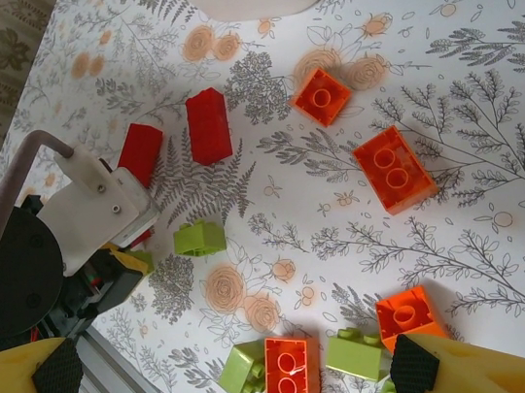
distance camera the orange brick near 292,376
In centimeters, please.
approximately 25.3 cm

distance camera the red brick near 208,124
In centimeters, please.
approximately 33.7 cm

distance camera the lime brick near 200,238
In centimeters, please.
approximately 30.3 cm

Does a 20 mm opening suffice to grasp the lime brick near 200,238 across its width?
no

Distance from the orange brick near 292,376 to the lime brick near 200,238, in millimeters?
approximately 121 mm

